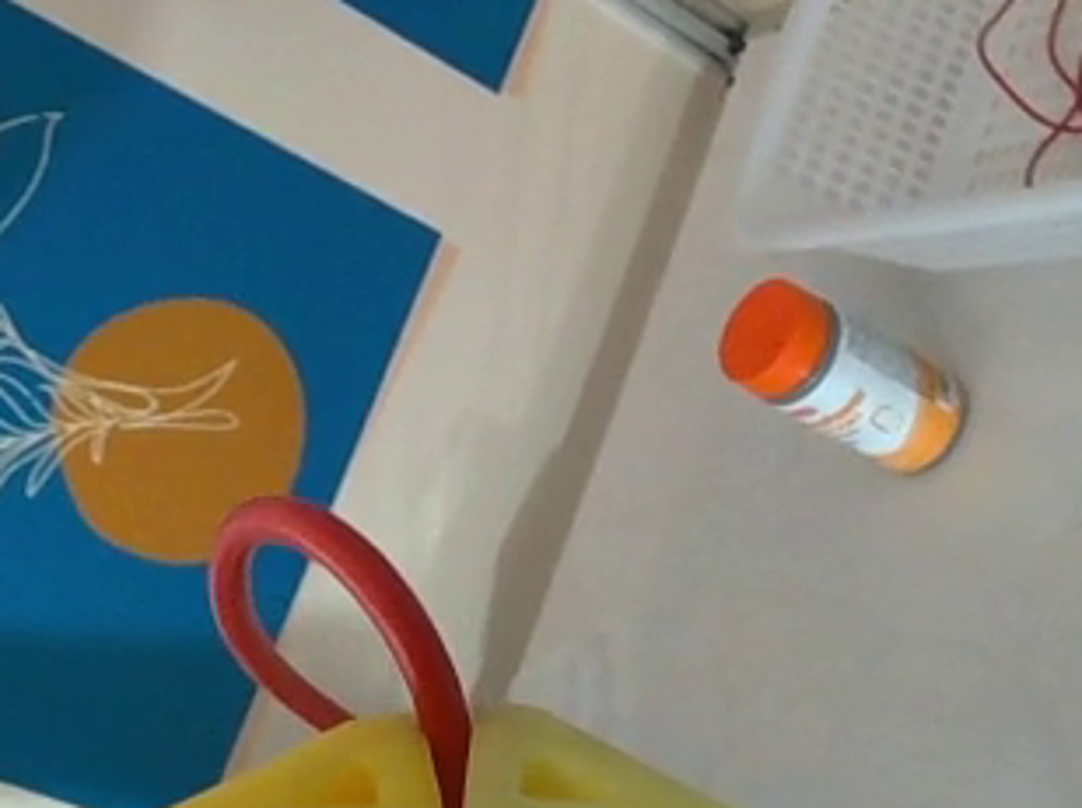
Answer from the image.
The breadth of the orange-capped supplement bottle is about 1.8 inches.
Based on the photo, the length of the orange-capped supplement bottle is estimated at 4.6 inches.
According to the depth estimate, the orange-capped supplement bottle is 23.2 inches from the camera.
